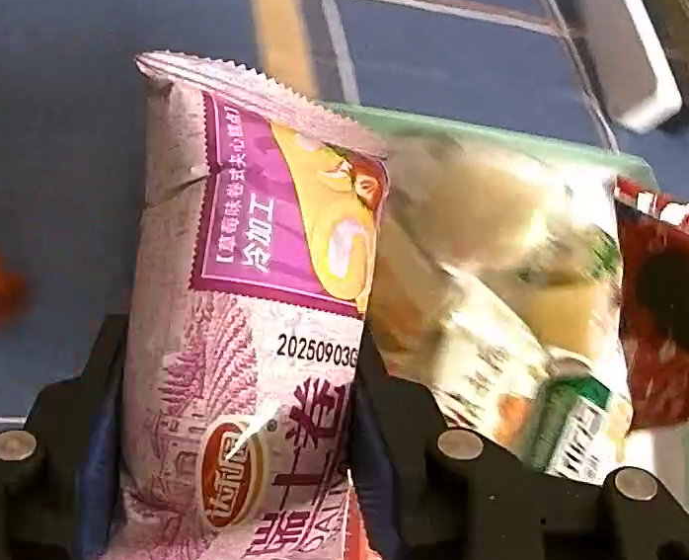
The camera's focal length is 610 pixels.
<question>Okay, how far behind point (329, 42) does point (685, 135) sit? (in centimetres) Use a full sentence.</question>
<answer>From the camera, point (685, 135) is more distant than point (329, 42) by 13.5 cm.</answer>
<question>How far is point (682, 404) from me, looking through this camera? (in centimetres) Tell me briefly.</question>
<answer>The camera is separated from point (682, 404) by 16.4 cm.</answer>
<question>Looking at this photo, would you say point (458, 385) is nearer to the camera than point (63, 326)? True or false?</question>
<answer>False</answer>
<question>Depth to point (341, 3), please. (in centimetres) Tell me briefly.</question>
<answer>The scene depth at point (341, 3) is 32.4 cm.</answer>
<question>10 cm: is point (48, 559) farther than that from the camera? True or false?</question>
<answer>False</answer>
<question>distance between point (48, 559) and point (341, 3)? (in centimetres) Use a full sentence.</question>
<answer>A straight line from point (48, 559) to point (341, 3) would be 32.5 cm long.</answer>
